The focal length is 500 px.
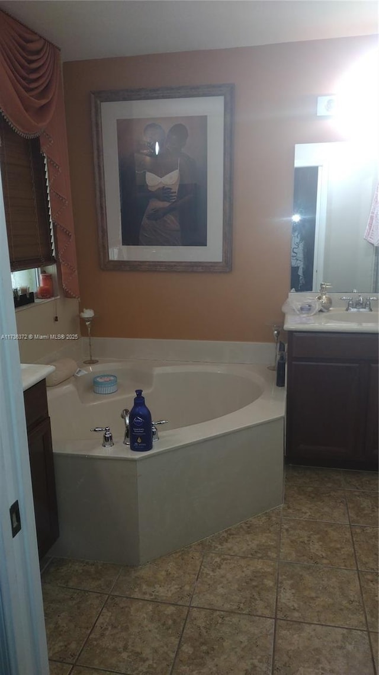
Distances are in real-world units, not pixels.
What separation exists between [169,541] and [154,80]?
257 cm

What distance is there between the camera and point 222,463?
233 centimetres

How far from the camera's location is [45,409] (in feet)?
6.64

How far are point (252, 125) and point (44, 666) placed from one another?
2.82 meters

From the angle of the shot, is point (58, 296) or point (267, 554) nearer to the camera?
point (267, 554)

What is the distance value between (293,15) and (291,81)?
444mm

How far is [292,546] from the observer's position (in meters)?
2.26

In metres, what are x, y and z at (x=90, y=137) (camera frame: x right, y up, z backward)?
(-0.62, 1.26, -3.17)

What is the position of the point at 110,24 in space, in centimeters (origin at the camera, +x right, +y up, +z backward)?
(-40, 159, -255)

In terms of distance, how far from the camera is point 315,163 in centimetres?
294

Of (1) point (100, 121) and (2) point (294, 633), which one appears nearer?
(2) point (294, 633)

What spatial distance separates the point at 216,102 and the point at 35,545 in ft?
8.90

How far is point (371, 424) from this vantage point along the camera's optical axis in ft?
9.02

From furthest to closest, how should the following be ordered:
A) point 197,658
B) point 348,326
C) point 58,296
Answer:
point 58,296, point 348,326, point 197,658

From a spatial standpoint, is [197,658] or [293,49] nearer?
[197,658]

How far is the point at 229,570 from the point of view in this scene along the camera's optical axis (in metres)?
2.12

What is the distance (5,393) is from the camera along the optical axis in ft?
2.95

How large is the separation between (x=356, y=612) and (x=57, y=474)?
1.30m

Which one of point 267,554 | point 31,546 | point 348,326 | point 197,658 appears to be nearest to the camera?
point 31,546

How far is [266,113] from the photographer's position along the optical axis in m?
2.96

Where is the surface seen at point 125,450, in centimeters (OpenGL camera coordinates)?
(-27, -48, -213)

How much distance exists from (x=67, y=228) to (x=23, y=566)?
2.37m

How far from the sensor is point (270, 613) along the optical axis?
1.90 m
